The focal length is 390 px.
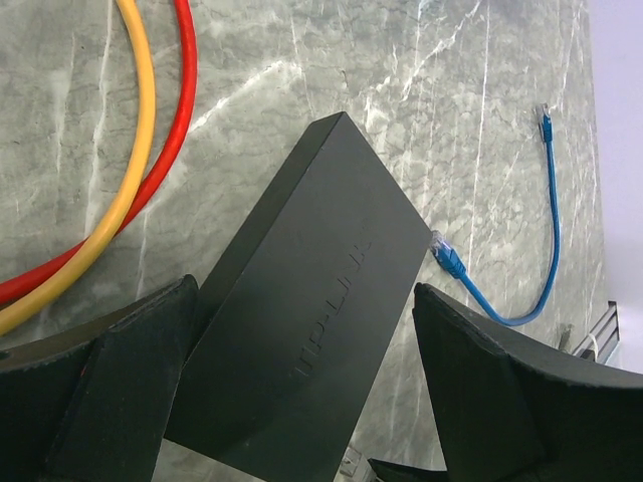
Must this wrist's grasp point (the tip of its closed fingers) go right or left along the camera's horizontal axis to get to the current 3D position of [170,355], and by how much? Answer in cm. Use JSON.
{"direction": "left", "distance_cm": 4.2}

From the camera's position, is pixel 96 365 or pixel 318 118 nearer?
pixel 96 365

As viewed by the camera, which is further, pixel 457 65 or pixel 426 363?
pixel 457 65

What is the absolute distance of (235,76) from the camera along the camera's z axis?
181mm

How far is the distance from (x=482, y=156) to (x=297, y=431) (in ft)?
0.944

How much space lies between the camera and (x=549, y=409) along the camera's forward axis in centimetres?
6.2

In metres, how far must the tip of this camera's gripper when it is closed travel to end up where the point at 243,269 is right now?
0.024

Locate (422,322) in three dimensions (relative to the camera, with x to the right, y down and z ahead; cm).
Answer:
(3.6, 2.8, 13.7)

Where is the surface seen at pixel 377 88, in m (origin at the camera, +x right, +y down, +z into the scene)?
(0.036, -0.099, 0.250)

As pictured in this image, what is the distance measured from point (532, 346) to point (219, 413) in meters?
0.105

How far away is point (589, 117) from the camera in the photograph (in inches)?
23.61

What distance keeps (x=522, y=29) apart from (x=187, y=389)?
0.484 meters

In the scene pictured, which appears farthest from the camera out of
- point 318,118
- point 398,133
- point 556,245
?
point 556,245

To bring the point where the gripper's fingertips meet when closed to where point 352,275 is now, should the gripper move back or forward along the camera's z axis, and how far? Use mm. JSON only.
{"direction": "forward", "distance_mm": 36}

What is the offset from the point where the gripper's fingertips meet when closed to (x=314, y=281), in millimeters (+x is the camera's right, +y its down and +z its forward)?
(4, -1, 21)

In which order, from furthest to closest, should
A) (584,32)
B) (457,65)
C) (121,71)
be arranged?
1. (584,32)
2. (457,65)
3. (121,71)

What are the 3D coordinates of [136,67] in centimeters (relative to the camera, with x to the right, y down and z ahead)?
(-7.1, -6.8, 15.1)

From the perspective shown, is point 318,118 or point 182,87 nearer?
point 182,87

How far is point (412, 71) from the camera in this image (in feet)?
0.909

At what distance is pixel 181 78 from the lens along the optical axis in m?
0.163

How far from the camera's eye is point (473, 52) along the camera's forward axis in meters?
0.341

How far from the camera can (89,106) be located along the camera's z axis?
14.0cm

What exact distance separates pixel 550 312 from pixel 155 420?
1.550ft

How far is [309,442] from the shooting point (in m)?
0.167

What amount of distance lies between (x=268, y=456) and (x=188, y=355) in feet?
0.177

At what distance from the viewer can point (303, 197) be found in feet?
0.556

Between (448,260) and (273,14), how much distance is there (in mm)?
195
